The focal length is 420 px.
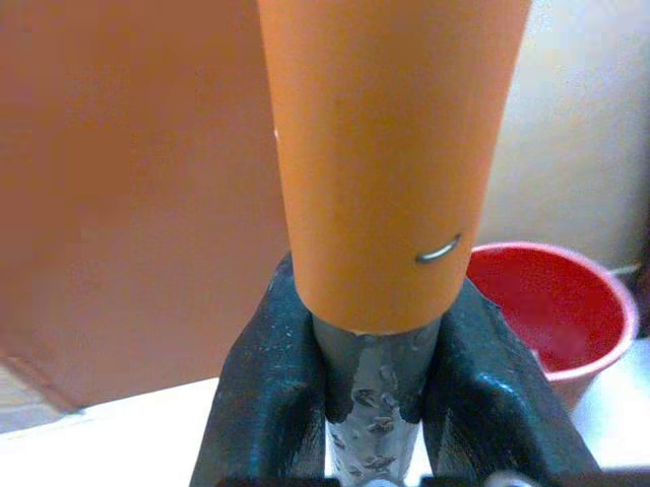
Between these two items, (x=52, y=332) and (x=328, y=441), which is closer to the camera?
(x=328, y=441)

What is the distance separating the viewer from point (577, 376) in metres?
0.581

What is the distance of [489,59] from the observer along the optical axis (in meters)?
0.048

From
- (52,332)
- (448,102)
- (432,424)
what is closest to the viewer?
(448,102)

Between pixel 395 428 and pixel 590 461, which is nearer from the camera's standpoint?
pixel 590 461

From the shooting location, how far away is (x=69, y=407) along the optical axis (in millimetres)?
970

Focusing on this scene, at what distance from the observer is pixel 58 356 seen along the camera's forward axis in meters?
0.877

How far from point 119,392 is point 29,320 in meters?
0.277

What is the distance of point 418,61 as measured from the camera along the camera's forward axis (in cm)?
4.5

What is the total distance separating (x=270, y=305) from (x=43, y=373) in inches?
41.97

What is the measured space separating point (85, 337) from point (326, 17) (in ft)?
3.229

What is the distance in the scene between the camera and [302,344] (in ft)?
0.209

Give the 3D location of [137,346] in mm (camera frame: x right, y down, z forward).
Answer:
(-416, 221, 894)

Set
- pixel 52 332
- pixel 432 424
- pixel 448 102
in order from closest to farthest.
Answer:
1. pixel 448 102
2. pixel 432 424
3. pixel 52 332

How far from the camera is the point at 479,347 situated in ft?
0.204

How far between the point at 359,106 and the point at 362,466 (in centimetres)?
7.2

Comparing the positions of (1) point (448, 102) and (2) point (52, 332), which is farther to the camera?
(2) point (52, 332)

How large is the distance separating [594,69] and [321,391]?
28.59 inches

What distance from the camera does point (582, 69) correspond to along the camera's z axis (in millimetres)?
606

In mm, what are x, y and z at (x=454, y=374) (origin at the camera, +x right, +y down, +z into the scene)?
(18, 19, 62)

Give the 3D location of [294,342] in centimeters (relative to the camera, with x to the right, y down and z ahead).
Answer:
(-0.5, 1.5, 6.3)

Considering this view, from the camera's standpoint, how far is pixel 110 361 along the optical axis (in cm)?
91.2
